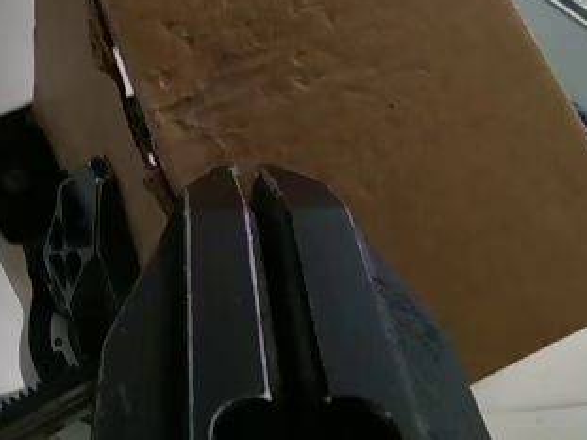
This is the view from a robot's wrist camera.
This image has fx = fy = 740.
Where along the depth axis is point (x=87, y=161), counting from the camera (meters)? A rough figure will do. It's roughly 0.16 meters from the lens.
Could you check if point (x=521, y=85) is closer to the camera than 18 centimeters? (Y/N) Y
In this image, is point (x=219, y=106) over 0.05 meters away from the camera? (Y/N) Y
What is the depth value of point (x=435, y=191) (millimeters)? 120 millimeters.
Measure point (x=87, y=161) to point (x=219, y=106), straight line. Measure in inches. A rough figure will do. roughly 2 inches
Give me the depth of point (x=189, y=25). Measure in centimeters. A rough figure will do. Its depth is about 12 centimeters.
